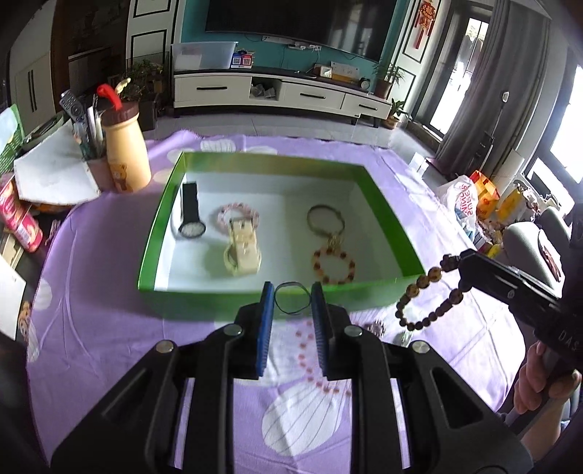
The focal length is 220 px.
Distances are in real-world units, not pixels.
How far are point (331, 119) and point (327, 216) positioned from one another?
1.962 m

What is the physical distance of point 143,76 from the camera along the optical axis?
1.118 m

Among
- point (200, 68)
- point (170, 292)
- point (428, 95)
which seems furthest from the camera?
point (428, 95)

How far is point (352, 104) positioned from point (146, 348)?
220.7 centimetres

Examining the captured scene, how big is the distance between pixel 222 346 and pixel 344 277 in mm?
221

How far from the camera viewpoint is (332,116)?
6.375ft

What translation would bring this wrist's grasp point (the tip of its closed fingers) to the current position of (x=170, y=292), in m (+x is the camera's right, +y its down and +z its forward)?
(-0.091, 0.011, 0.016)

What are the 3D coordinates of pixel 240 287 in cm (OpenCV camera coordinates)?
(-5.6, 6.2, 23.8)

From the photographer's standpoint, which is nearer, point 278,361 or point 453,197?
point 278,361

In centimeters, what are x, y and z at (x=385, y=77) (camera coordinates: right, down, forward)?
(101.4, -164.9, 183.9)

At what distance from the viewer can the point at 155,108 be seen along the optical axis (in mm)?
1215

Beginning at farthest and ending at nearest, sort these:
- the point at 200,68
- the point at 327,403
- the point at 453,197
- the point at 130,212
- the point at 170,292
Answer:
the point at 200,68 > the point at 453,197 > the point at 130,212 > the point at 327,403 > the point at 170,292

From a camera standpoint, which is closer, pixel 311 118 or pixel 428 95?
pixel 311 118

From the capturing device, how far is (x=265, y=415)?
0.502 feet

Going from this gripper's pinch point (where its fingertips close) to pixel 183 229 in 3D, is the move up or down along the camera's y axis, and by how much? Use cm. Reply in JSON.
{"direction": "up", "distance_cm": 3.7}

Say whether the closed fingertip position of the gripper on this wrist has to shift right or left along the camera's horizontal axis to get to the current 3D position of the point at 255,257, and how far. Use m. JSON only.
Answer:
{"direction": "left", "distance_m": 0.033}

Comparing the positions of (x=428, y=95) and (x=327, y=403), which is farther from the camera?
(x=428, y=95)

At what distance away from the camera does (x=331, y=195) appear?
36.9 centimetres

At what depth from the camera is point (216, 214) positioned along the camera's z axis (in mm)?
301

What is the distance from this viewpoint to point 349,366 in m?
0.068

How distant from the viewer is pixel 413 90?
2.044m

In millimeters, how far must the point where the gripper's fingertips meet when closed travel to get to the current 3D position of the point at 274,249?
153

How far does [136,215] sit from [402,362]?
1.120 ft

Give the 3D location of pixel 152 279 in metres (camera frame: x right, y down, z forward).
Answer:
(-0.128, 0.044, 0.174)

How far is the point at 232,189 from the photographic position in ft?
1.085

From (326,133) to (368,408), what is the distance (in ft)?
6.155

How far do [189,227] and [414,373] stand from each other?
254 mm
